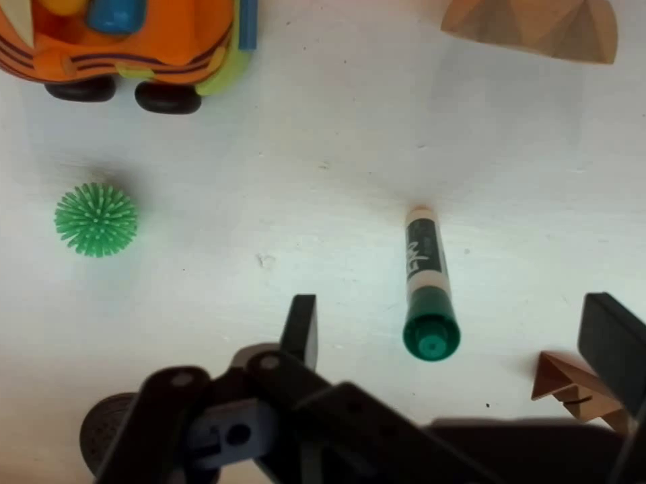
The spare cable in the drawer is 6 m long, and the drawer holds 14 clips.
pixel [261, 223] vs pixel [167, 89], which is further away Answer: pixel [261, 223]
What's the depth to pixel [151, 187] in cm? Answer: 27.3 centimetres
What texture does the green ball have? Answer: Spiky
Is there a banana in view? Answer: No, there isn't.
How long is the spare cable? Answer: The spare cable is 6 m long.
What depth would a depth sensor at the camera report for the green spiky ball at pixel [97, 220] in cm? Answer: 25.2 centimetres
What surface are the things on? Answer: They are on a white, slightly scuffed surface.
